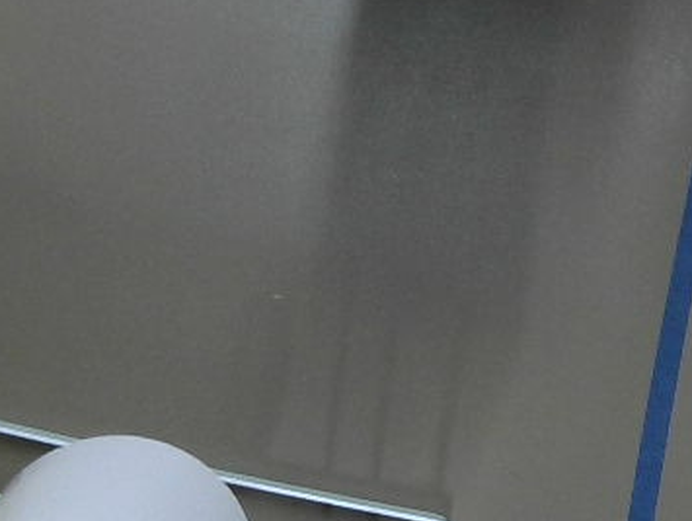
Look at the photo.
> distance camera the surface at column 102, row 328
It's roughly 337 mm from the lens.
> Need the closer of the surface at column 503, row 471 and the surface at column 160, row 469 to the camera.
That would be the surface at column 160, row 469.
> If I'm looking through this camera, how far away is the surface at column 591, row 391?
Maybe 338 mm.
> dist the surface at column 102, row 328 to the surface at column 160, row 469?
roughly 128 mm
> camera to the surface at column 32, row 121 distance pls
About 344 mm from the camera.
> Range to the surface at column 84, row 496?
It's 202 mm away.
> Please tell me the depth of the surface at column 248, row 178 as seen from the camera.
Somewhere near 344 mm.
